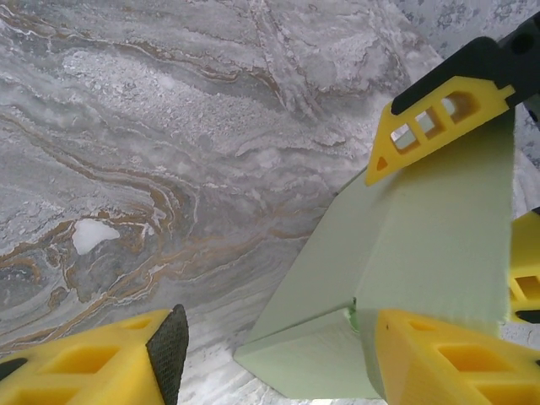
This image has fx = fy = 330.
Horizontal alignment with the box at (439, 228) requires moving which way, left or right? right
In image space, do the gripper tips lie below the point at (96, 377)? no
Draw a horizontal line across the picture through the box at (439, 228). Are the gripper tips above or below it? below
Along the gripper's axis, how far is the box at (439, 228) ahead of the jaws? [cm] 2.9
